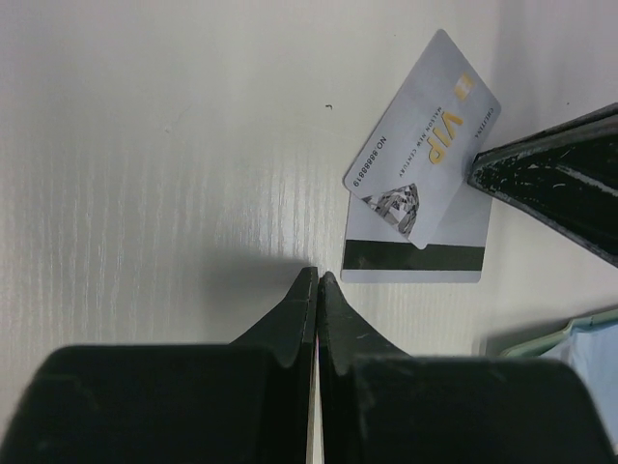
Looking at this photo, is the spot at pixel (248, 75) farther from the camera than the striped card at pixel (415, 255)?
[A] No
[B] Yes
[A] No
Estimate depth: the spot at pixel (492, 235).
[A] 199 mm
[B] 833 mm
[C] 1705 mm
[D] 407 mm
[A] 199 mm
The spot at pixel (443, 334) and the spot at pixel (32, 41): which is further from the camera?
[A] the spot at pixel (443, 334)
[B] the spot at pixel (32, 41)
[A] the spot at pixel (443, 334)
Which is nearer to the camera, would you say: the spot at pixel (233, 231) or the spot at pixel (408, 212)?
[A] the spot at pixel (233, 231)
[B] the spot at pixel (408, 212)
[A] the spot at pixel (233, 231)
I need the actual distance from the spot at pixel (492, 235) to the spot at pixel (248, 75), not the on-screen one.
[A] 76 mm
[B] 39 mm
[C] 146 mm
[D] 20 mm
[C] 146 mm
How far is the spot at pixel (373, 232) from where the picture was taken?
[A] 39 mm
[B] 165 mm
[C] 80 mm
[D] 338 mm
[B] 165 mm
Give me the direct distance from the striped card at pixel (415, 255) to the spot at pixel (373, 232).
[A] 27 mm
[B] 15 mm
[A] 27 mm
